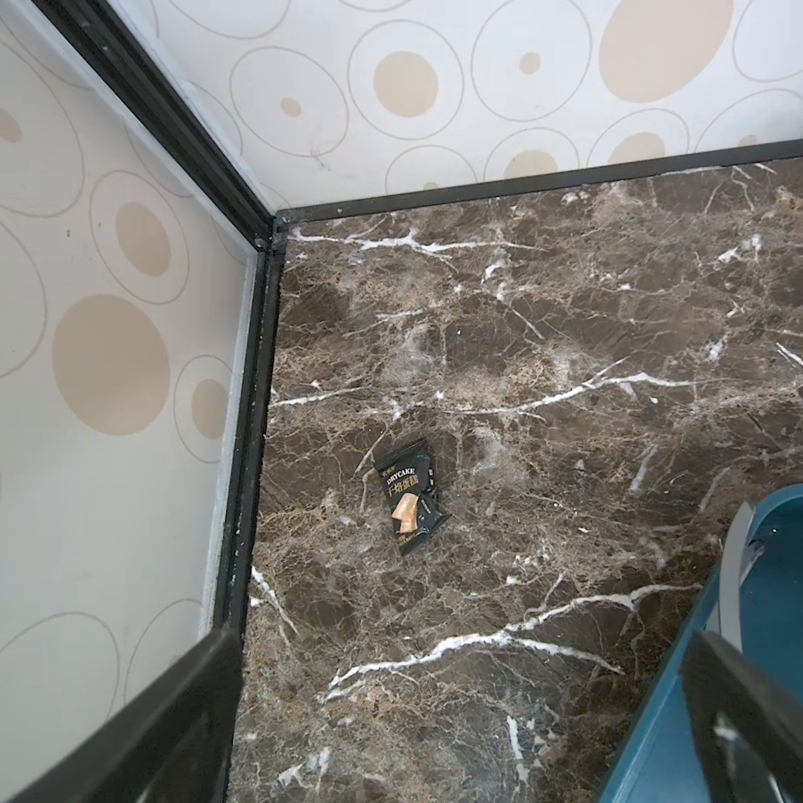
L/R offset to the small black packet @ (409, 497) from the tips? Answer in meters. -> 0.044 m to the left
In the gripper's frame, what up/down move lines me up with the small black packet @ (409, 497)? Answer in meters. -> 0.146 m down
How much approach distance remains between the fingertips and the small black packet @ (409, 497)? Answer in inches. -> 9.3 in
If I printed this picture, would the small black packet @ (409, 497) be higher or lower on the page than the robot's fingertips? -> higher
